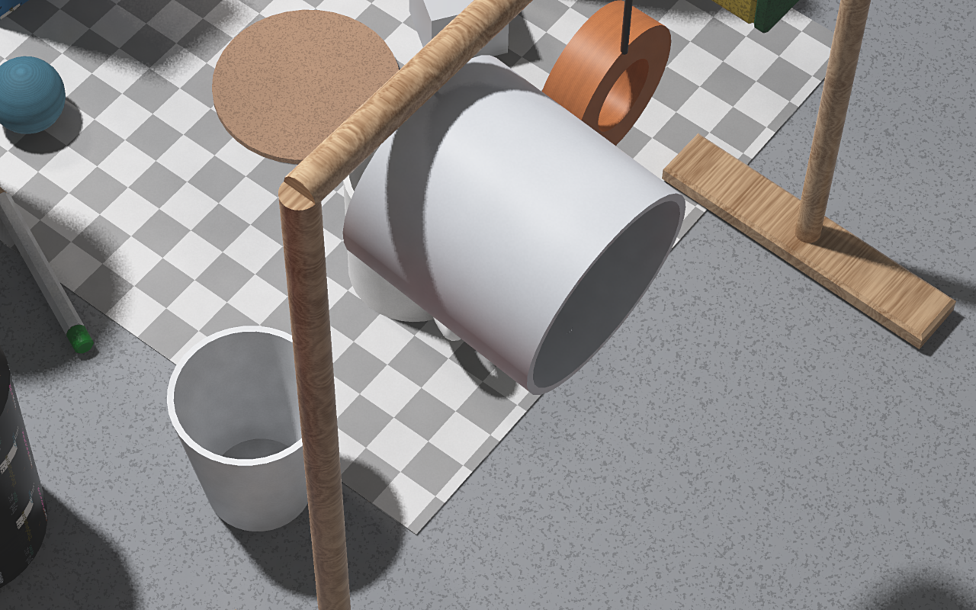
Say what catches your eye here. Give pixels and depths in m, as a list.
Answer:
- ball (30,94): 1.324 m
- coaster (297,80): 1.370 m

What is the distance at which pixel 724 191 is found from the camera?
1326mm

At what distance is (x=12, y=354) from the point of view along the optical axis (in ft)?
4.213

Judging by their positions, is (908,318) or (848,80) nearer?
(848,80)

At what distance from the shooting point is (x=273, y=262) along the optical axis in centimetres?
131.4

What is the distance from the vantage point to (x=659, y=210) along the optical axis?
2.868 ft

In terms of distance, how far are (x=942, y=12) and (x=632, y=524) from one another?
0.358m

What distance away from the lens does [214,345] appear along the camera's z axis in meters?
1.193

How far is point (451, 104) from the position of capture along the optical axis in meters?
0.840

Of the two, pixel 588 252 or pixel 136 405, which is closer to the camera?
pixel 588 252

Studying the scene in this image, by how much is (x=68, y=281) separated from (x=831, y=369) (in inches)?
15.03

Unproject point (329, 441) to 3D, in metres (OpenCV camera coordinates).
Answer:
(-0.057, 0.048, 0.929)

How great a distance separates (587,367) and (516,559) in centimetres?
11.1

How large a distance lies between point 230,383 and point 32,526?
0.112 metres

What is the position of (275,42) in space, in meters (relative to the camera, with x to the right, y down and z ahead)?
(-0.112, -0.139, 1.384)

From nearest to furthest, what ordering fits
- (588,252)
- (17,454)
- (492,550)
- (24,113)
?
(588,252)
(17,454)
(492,550)
(24,113)

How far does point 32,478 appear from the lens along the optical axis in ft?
3.889

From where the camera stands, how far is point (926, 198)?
134.1 cm
